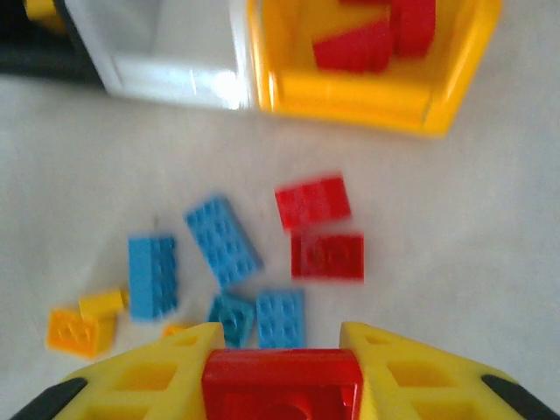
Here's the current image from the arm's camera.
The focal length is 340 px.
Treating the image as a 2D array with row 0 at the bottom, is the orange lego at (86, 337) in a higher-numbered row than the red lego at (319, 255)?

no

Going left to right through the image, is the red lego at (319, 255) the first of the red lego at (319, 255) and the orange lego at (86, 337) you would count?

no

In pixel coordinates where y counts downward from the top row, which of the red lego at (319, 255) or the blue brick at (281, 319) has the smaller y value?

the red lego

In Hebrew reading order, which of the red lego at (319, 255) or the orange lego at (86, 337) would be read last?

the orange lego

